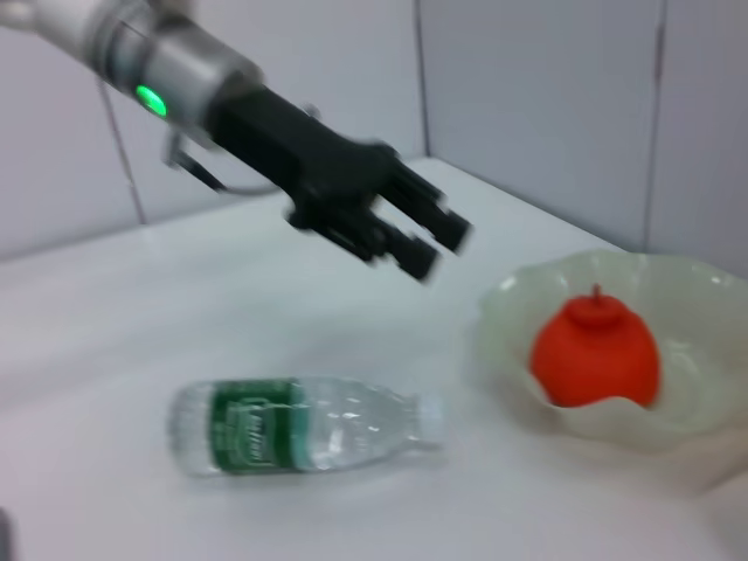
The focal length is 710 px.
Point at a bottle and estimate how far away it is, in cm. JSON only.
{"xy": [292, 426], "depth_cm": 44.2}
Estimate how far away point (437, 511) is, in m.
0.432
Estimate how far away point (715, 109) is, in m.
0.574
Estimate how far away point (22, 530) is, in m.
0.452
